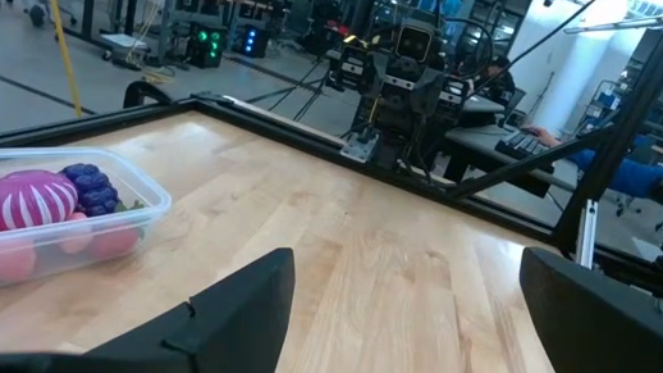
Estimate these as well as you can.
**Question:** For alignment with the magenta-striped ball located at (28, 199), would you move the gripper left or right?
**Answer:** Left

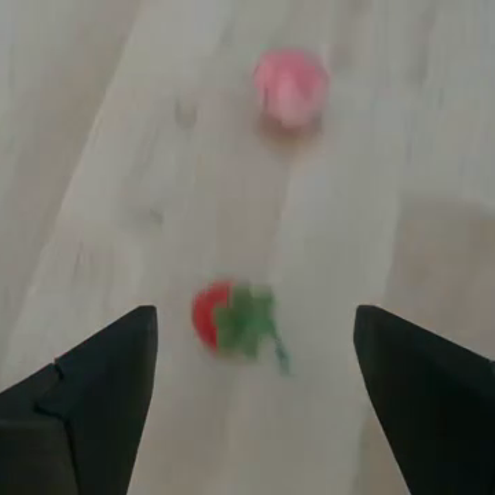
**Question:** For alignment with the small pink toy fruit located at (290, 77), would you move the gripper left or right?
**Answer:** Right

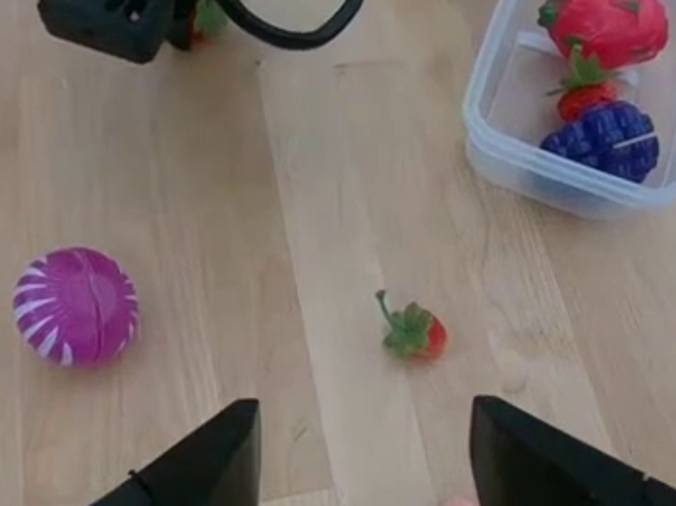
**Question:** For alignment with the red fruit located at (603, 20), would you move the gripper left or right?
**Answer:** Right

